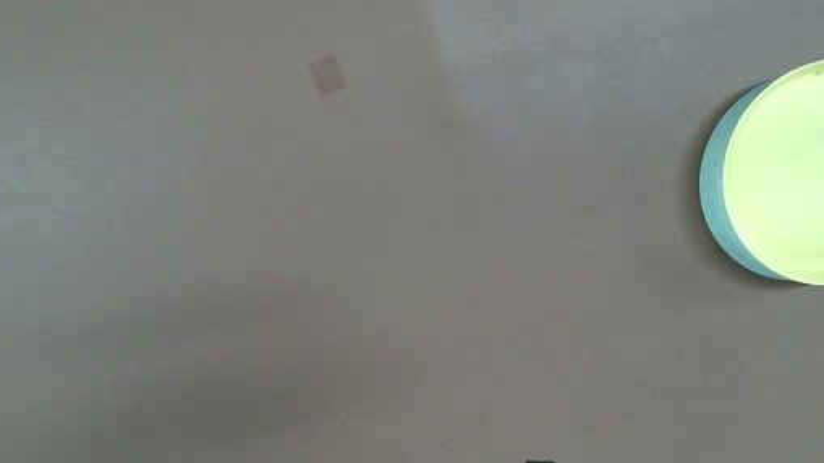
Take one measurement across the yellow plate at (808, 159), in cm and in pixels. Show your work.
True span ≈ 18.2 cm
Edge pixels: (807, 65), (807, 282)
Apparent span = 282 - 65 = 217 px
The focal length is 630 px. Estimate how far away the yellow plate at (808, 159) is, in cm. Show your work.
Depth = focal length · true span / apparent span = 630 · 18.2 / 217 = 52.8 cm
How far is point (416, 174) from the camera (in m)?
0.548
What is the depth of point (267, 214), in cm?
55.6
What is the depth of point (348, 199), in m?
0.553
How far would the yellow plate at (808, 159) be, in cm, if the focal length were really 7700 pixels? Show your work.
Depth = focal length · true span / apparent span = 7700 · 18.2 / 217 = 645.8 cm
